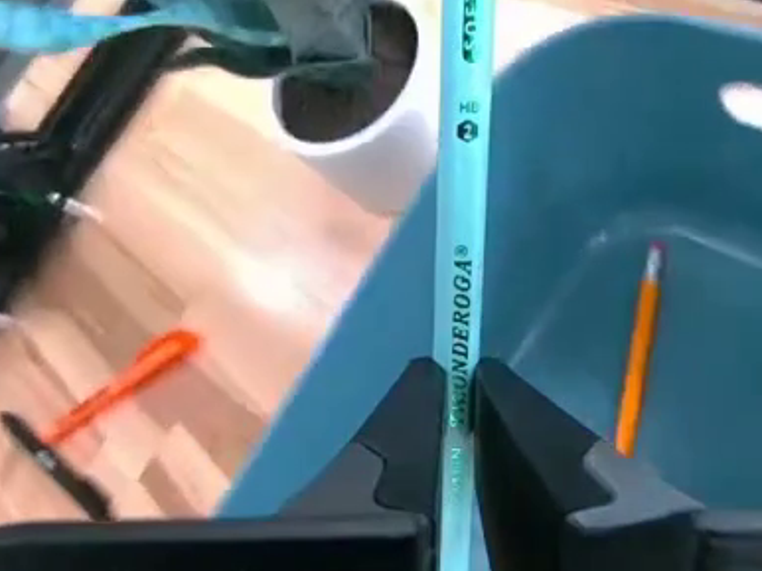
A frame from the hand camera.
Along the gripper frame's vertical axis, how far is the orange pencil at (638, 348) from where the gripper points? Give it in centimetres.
down: 7.4

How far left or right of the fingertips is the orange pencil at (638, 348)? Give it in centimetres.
right: 9.5

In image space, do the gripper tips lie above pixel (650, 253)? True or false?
False.

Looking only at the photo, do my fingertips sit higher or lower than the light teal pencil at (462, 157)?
Lower.

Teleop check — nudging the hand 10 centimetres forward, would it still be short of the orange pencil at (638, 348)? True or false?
True.

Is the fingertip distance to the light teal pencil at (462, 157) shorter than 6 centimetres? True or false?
True.

